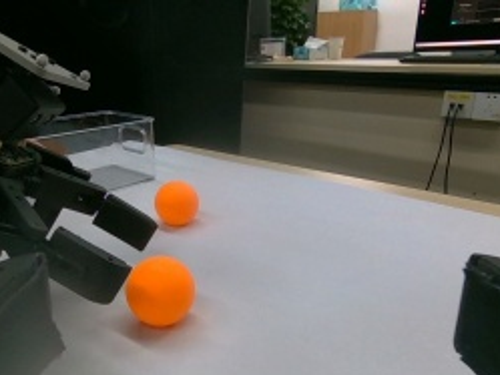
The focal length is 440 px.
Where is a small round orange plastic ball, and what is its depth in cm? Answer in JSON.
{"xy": [161, 283], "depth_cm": 23.4}
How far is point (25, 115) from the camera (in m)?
0.222
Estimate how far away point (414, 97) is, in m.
1.419
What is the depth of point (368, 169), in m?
1.603
